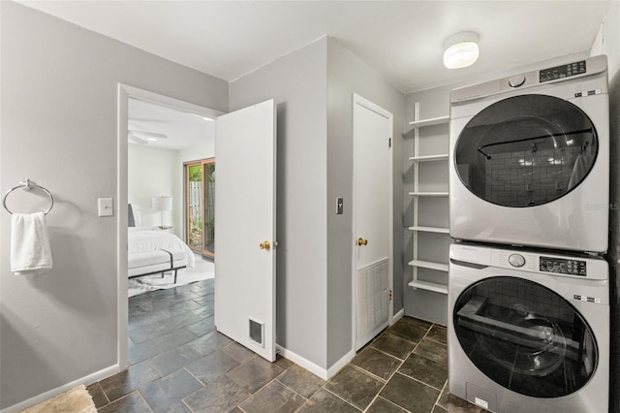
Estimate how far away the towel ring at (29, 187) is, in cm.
168.4
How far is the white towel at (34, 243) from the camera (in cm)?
160.2
